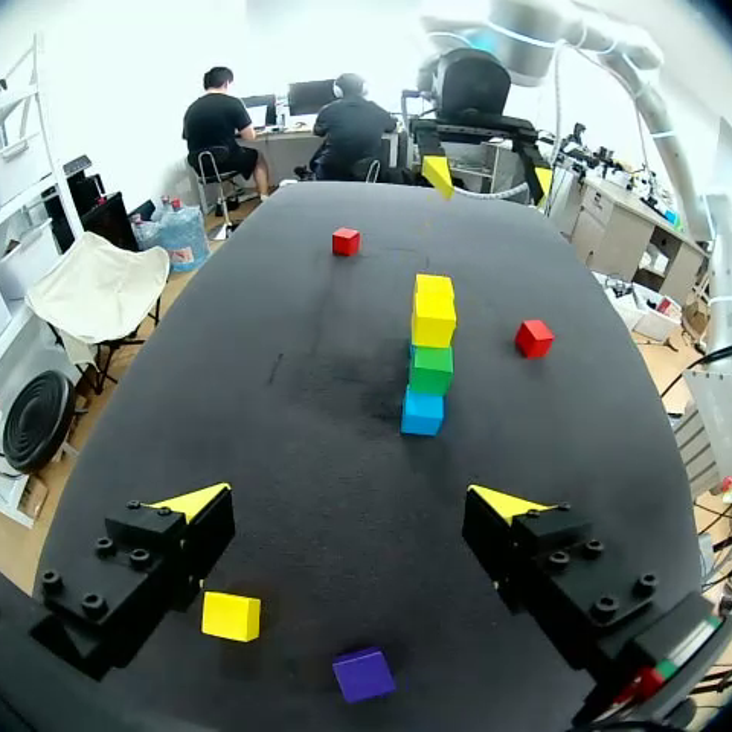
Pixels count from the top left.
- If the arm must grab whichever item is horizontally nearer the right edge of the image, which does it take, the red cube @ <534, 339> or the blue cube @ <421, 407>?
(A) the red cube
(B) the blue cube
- (A) the red cube
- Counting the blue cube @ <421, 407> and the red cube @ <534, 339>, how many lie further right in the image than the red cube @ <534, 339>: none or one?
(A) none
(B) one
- (A) none
